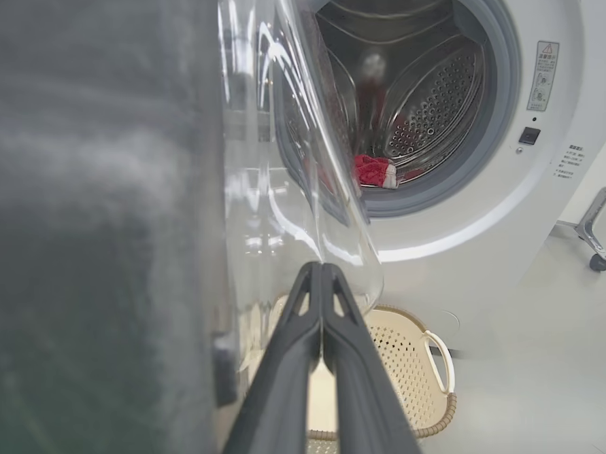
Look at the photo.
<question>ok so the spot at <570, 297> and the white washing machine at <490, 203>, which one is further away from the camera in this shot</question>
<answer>spot at <570, 297></answer>
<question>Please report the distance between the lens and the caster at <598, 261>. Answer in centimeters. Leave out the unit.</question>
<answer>99.4</answer>
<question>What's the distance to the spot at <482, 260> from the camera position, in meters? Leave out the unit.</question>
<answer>0.544</answer>
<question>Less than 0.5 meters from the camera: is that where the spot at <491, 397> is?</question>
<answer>no</answer>
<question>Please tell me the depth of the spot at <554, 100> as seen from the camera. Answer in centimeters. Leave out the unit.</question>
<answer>39.9</answer>
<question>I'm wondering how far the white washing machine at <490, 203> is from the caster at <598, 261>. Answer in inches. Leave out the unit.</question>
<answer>33.9</answer>
